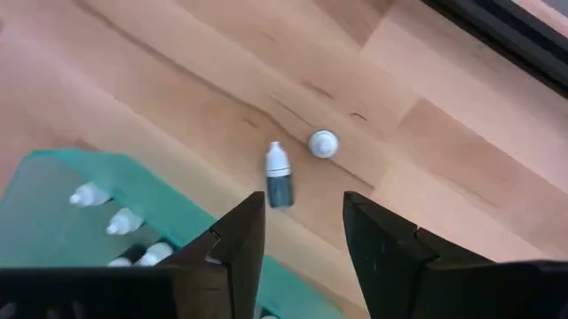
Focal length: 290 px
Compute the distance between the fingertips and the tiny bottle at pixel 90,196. 164 millimeters.
